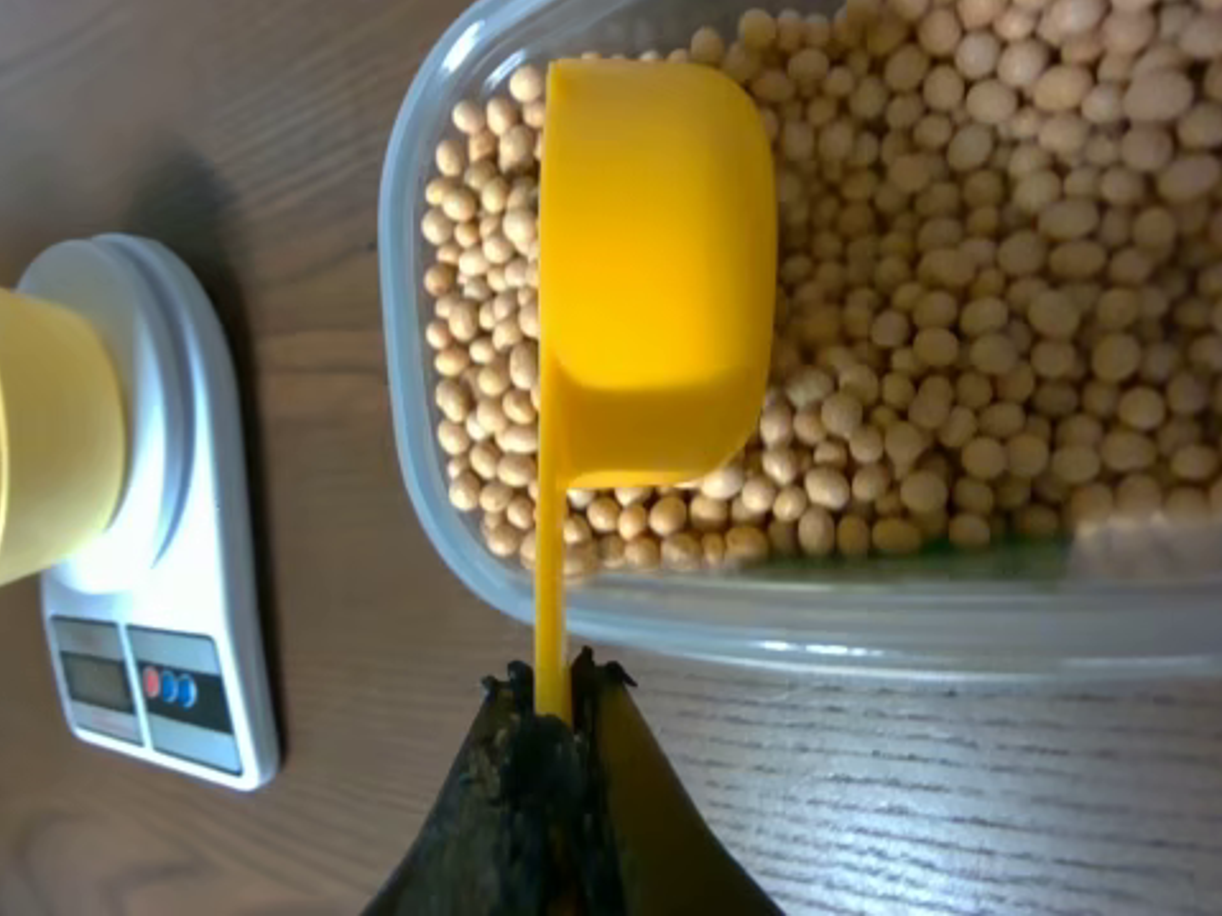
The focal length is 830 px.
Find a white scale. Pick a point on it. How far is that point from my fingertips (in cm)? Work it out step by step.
Where the fingertips would meet: pixel (531, 756), depth ≈ 9.5 cm
White scale: pixel (151, 593), depth ≈ 32.5 cm
Ahead = object depth - fingertip depth = 32.5 - 9.5 = 23.0 cm
Right of the fingertips ≈ -15.0 cm
Down from the fingertips ≈ 2.1 cm
Total distance = sqrt(ahead^2 + right^2 + down^2) = sqrt(23.0^2 + (-15.0)^2 + 2.1^2) = 27.5 cm
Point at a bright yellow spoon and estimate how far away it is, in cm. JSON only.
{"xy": [656, 162], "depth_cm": 10.8}
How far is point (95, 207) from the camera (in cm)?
38.5
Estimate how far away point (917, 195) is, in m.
0.134
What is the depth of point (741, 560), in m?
0.139
